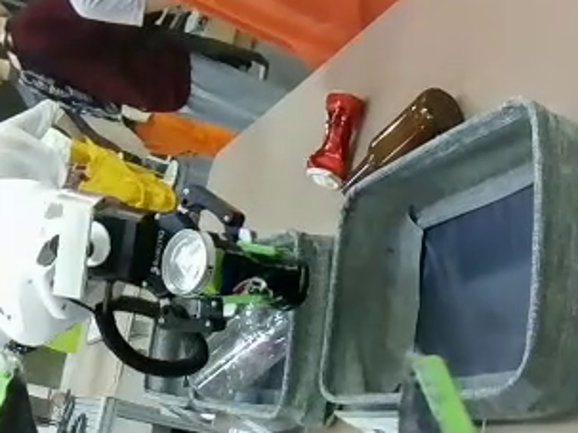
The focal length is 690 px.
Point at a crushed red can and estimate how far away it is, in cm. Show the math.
Location: (342, 109)
Endpoints: (322, 186), (349, 95)
Apparent size = sqrt((349 - 322)^2 + (186 - 95)^2) = 95 px
Actual size: about 12.9 cm
Depth = focal length * actual size / apparent size = 690 * 12.9 / 95 = 93.7 cm
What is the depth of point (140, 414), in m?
2.75
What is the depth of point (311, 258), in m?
0.78
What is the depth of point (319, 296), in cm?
76.7
